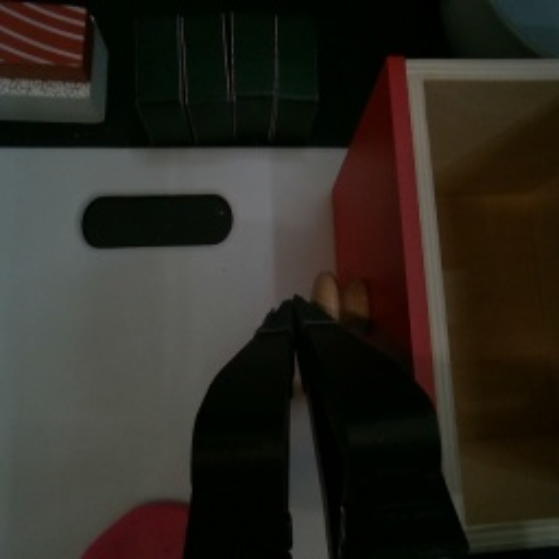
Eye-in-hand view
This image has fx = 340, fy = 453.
[INFO] the point at x=370, y=435 camera range (cm): 7.1
[INFO] camera depth of the point at x=60, y=461 (cm): 16.8
[INFO] distance from camera to the point at x=129, y=376 (cm): 17.5
